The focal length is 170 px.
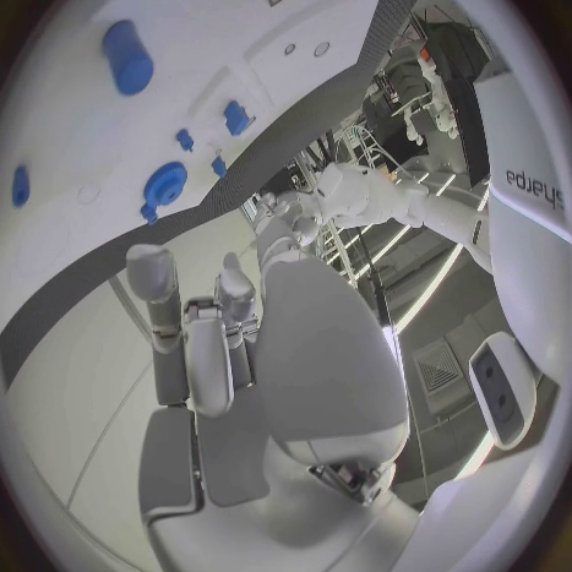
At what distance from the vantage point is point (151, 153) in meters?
0.113

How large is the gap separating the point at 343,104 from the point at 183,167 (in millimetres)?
456

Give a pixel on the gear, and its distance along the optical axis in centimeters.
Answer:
[163, 185], 15.8 centimeters

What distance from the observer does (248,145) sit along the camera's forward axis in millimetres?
267

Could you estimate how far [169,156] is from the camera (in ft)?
0.457

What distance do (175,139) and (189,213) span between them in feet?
0.867

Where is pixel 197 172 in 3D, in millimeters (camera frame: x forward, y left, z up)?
(223, 142, 148)

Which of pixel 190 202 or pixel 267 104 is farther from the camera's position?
pixel 190 202

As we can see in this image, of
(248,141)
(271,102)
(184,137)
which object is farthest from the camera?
(248,141)

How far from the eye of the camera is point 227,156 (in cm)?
25.0

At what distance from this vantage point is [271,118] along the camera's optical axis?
0.732 feet

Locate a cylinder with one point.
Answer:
(129,58)

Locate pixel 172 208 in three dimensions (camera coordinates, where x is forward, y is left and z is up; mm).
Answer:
(252, 210, 115)

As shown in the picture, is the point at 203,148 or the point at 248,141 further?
the point at 248,141

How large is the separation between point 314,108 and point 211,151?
0.252 meters

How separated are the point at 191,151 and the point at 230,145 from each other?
110 millimetres

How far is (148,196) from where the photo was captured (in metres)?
0.149

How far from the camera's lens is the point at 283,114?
0.247 metres

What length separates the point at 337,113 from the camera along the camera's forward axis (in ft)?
1.282
